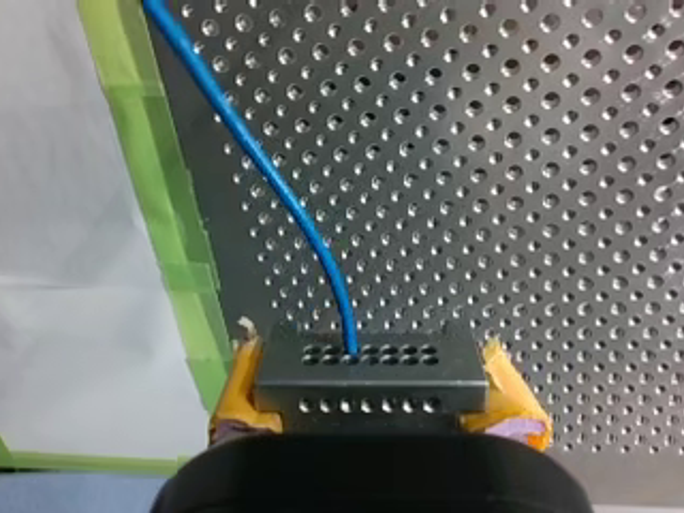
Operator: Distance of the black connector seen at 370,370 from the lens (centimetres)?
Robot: Roughly 12.3 cm
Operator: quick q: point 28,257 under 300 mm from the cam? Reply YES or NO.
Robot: NO
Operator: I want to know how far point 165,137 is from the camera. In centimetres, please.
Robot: Roughly 40.7 cm
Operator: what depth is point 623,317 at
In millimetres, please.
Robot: Roughly 409 mm
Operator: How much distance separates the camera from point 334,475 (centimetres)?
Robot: Roughly 8.2 cm
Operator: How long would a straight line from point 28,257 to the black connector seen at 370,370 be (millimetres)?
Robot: Roughly 458 mm
